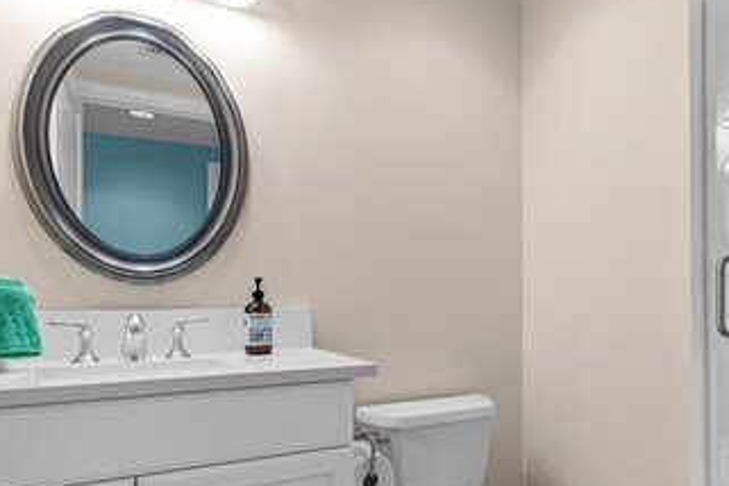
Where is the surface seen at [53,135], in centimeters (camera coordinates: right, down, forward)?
(-80, -27, 164)

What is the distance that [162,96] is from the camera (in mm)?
1752

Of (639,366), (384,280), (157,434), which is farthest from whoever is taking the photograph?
(384,280)

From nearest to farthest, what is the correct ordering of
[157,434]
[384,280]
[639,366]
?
[157,434]
[639,366]
[384,280]

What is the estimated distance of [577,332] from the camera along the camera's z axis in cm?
191

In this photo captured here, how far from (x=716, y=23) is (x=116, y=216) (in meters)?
1.77

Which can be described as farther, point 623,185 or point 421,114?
point 421,114

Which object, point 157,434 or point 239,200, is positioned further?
point 239,200

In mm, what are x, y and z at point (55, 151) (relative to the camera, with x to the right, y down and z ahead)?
(-796, -230, 1632)

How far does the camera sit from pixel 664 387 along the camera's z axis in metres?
1.57

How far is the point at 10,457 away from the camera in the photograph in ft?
3.46

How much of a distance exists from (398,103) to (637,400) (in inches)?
50.2

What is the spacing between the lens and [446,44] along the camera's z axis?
2.17 m

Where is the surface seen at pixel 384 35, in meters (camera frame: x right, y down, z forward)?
(0.09, -0.71, 2.07)

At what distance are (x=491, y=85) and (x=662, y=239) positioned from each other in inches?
37.0

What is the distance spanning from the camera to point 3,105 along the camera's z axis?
1611mm

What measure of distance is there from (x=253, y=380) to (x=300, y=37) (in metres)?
1.19

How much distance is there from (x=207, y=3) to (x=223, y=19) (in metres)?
0.06

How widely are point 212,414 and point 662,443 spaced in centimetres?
126

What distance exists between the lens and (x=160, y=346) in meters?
1.64

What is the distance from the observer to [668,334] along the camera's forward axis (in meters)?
1.57

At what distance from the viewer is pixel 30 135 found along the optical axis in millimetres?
1602

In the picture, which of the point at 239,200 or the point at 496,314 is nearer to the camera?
the point at 239,200
